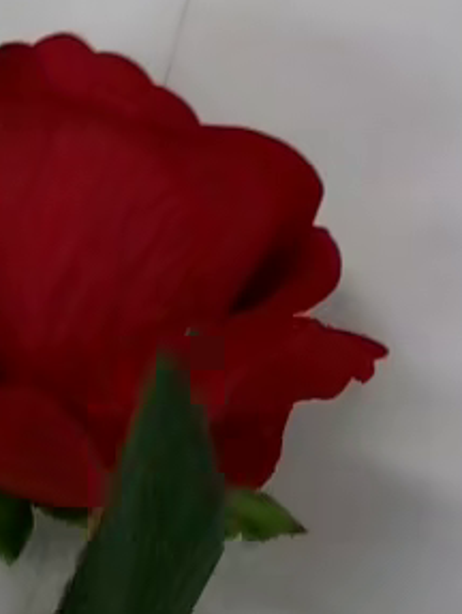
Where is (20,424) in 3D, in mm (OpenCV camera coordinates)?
(-26, 14, 101)

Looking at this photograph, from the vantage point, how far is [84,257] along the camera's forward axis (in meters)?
0.101

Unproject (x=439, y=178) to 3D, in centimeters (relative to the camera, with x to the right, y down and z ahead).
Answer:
(3.8, -2.4, 16.1)

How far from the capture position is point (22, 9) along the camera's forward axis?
0.183m

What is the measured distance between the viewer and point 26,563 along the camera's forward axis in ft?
0.504

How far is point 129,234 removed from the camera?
3.99 inches

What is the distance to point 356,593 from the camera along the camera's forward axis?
0.146 m

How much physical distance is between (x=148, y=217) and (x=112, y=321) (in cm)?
1.4

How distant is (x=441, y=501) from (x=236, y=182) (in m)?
0.071

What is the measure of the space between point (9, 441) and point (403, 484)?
0.075 m

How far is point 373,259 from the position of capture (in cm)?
15.9

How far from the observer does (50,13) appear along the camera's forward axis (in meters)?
0.182

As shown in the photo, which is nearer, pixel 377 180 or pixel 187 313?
pixel 187 313

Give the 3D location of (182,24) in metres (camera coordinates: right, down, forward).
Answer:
(-0.010, -0.060, 0.176)

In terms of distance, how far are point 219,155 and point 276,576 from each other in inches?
3.05

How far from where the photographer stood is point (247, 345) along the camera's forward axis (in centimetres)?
11.0

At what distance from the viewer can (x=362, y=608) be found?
0.476ft

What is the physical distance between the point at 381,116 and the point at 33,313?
91 millimetres

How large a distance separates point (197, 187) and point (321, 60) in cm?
7.8
